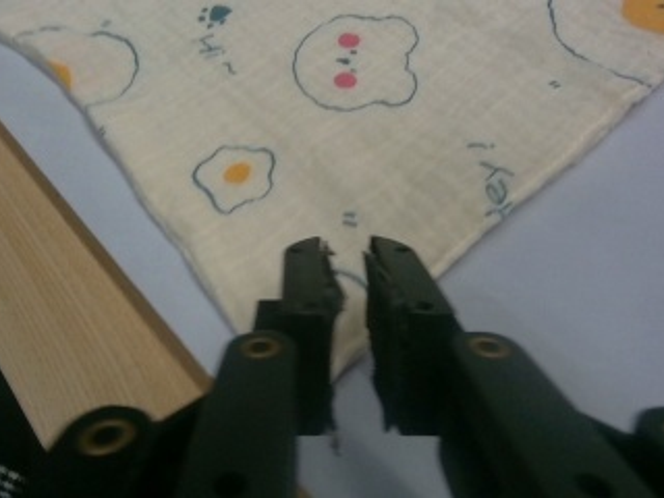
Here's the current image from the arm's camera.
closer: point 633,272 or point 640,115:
Point 633,272.
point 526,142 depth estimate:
7 inches.
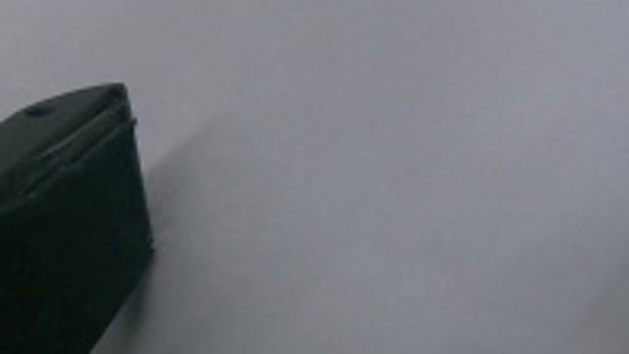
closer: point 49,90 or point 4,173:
Point 4,173.
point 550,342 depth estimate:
4 inches.
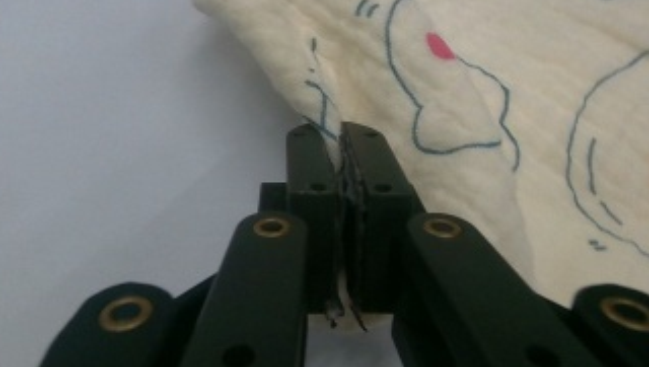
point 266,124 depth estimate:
5 inches.
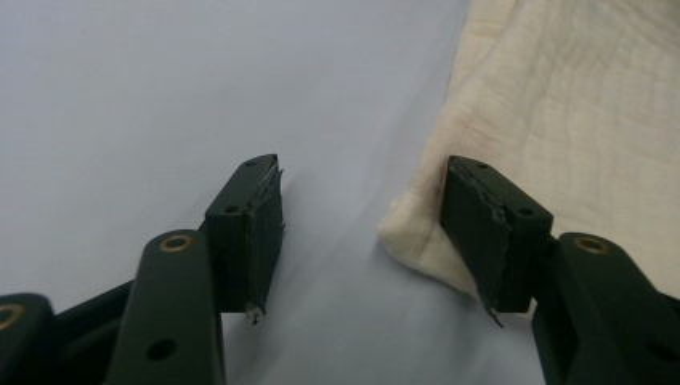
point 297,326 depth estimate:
4 inches.
